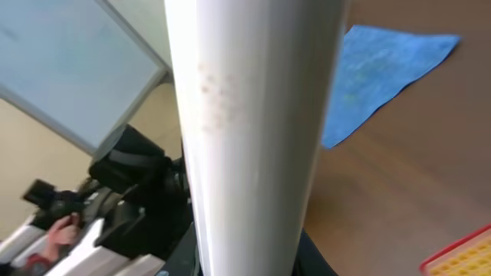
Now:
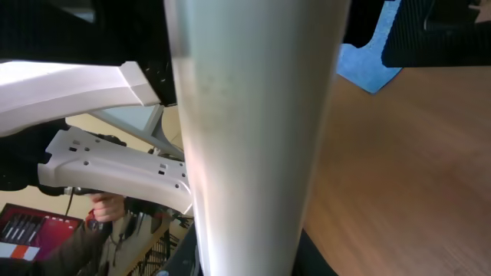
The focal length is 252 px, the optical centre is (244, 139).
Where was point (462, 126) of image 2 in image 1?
[391, 193]
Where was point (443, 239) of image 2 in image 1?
out of view
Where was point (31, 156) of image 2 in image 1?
out of view
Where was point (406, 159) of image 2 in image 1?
[346, 216]
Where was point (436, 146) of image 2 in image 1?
[370, 207]
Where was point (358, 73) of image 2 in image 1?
hidden
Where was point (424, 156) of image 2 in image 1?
[361, 215]
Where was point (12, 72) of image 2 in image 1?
out of view
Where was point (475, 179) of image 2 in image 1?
[397, 241]
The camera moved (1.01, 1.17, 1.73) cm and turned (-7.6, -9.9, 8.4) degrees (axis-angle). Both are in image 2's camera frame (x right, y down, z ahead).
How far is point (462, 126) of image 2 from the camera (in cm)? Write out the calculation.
In image 1: (391, 193)
Lens distortion: small
Corrected for the turn = (391, 193) rotated by (7.6, 9.9, -8.4) degrees = (458, 136)
Disparity in y = 136 - 126 = 10 px
Pixels from centre = 136 - 139 = -3 px
Depth = (focal length * move down - pixels from centre * move ahead) / disparity = (252 * 1.17 - (-3) * 1.73) / 10 = (294.84 - (-5.19)) / 10 = 300.03 / 10 = 30.0 cm
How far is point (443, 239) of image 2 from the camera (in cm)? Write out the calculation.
In image 1: out of view, so can't triangulate
Depth ≈ 26.5 cm
